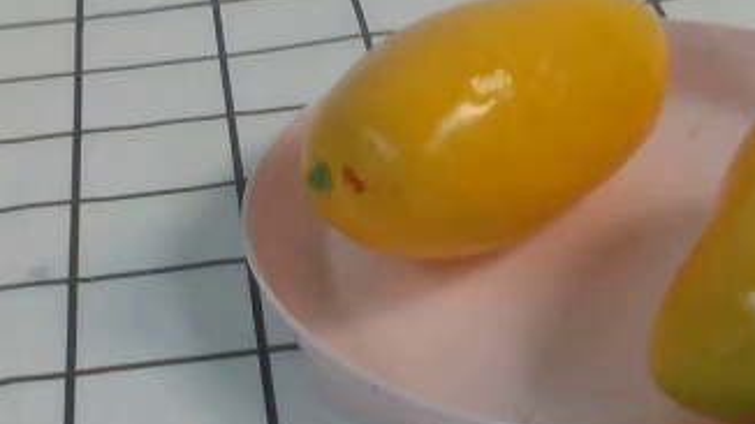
Operator: Measured from the yellow fruit located at (512, 100), is the pink plate located at (508, 355) up or down in the camera frame?
Robot: down
Operator: Does the yellow fruit located at (512, 100) have a width below 100 mm? True or false?
Robot: true
